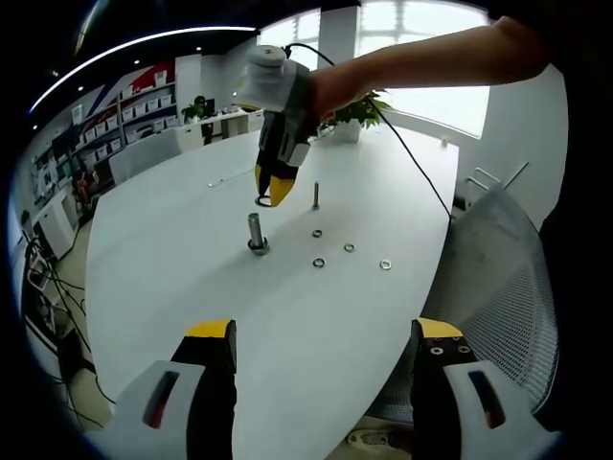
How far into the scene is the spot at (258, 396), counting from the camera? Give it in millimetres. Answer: 152 millimetres
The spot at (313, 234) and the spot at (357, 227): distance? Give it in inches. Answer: 3.4 inches
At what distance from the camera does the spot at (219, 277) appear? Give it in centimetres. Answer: 27.2 centimetres
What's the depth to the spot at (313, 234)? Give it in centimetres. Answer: 36.0 centimetres
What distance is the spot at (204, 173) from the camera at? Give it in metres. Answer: 0.594 metres
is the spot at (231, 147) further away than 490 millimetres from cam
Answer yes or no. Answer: yes
